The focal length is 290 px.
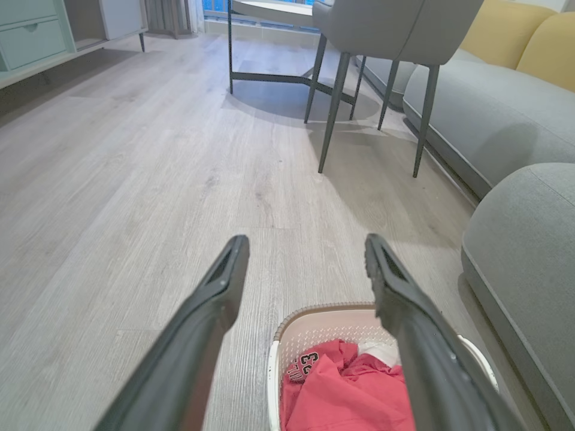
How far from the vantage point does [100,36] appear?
173.3cm

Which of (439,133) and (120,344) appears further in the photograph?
(439,133)

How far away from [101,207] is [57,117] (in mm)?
729

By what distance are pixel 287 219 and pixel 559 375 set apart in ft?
2.201

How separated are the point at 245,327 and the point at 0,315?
0.478 m

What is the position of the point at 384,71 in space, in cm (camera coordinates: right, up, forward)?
(64.0, 96.2, 185.9)

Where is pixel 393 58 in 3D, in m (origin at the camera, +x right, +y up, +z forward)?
(0.338, 0.507, 0.892)

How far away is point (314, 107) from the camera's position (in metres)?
1.622

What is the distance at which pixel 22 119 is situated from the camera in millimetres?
1245

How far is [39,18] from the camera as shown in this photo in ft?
4.065

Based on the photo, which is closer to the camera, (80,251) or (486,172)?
(80,251)

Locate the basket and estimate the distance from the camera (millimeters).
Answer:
(316, 323), 492 millimeters

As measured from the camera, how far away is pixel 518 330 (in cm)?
48.4

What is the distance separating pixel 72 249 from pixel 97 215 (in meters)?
0.128

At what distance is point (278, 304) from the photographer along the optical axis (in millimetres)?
650

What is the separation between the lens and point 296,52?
2.859 meters

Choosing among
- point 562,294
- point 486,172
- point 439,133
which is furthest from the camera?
point 439,133

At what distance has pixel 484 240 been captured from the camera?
1.918 ft
